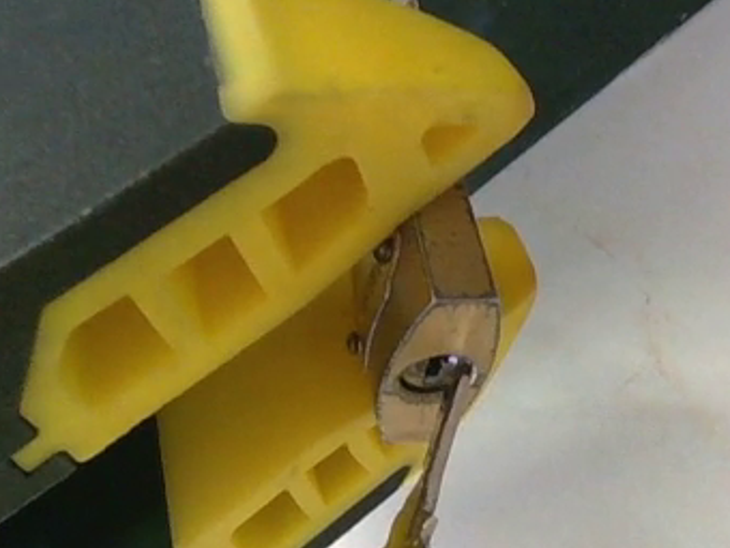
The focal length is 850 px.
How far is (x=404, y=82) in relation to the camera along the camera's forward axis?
0.08 m

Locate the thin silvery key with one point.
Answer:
(421, 484)

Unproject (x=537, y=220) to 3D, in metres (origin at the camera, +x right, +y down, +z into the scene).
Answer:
(0.036, -0.011, 0.177)

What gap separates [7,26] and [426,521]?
6.8cm

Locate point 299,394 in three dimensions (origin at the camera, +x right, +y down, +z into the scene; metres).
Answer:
(-0.008, 0.016, 0.108)

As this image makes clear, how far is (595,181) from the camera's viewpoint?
0.538 feet

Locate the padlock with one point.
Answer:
(434,316)

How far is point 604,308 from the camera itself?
0.15 meters

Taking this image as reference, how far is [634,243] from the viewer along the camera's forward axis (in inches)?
5.97

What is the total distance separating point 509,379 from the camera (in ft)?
0.57

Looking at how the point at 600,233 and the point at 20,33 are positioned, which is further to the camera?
the point at 600,233

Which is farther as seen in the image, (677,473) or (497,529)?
(497,529)

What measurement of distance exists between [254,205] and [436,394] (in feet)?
0.12

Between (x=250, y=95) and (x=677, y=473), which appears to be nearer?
(x=250, y=95)

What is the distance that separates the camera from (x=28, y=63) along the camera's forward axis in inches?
3.28

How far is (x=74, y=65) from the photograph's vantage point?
0.08 meters

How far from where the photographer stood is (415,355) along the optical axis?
9.4cm

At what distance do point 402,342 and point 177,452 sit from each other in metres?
0.04

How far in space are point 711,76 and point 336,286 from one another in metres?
0.08
